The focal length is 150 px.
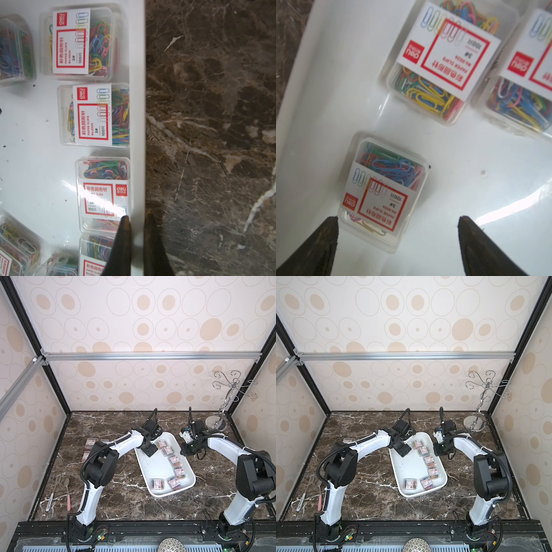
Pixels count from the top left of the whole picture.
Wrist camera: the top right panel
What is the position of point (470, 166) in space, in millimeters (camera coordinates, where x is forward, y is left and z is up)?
(123, -42, -20)

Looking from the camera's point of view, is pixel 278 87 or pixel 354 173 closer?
pixel 354 173

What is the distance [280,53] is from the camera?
12.4 centimetres

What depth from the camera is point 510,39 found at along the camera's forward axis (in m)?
0.09

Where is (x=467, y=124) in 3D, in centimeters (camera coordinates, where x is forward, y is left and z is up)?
(11.9, -3.8, 1.0)

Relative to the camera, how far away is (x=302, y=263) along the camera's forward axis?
0.189ft

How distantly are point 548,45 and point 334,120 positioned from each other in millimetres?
148

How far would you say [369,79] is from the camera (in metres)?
0.12

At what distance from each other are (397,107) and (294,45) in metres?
0.10

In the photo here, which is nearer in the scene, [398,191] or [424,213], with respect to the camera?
[398,191]

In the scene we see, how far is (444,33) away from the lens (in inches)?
3.66

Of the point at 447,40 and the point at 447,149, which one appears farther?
the point at 447,149

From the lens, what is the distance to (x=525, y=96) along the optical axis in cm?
9.6

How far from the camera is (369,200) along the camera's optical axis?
0.11 meters

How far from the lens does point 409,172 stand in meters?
0.11

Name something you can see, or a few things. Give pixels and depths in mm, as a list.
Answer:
- tray (293, 155): 135 mm

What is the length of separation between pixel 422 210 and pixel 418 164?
4.6cm

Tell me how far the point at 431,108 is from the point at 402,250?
119mm
